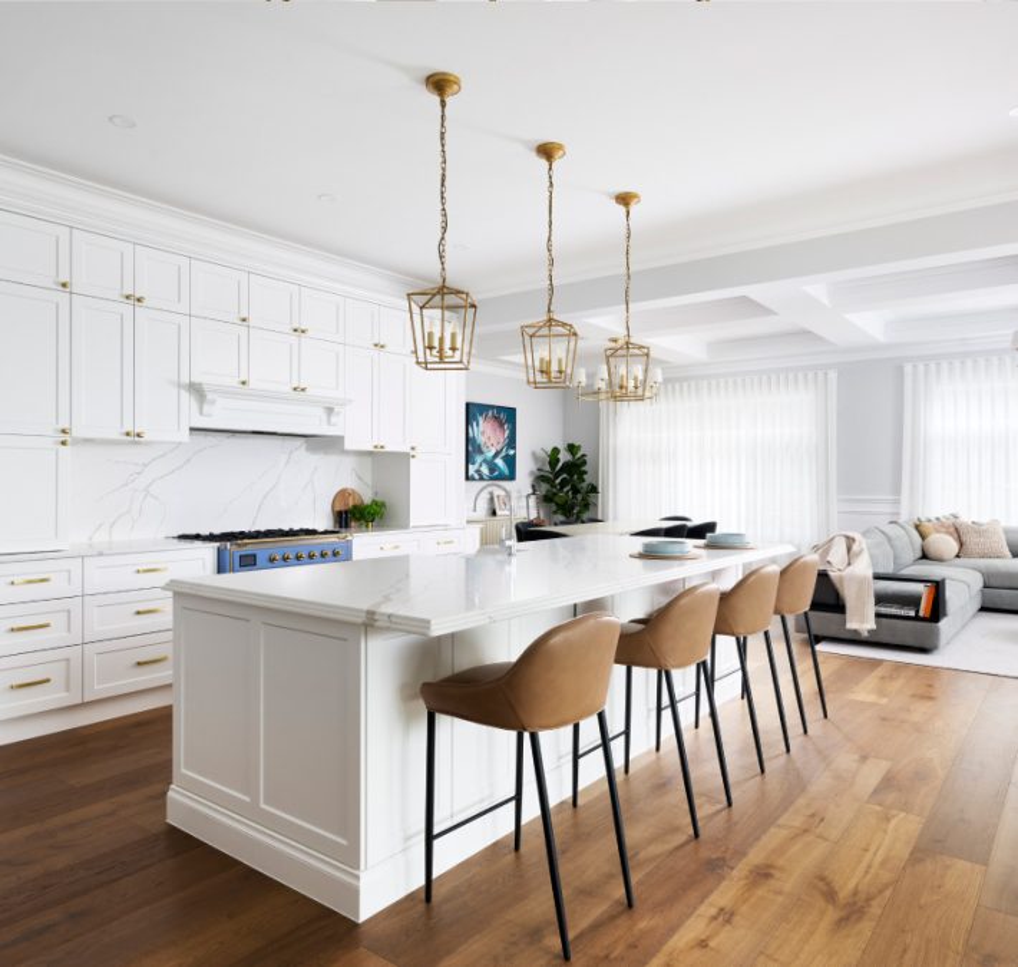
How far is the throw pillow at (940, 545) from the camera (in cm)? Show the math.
Edges: (922, 547), (959, 547)
Actual span ≈ 33.9 cm
Apparent span = 959 - 922 = 37 px
Focal length ≈ 770 px
Distance = focal length * actual span / apparent span = 770 * 33.9 / 37 = 705.5 cm
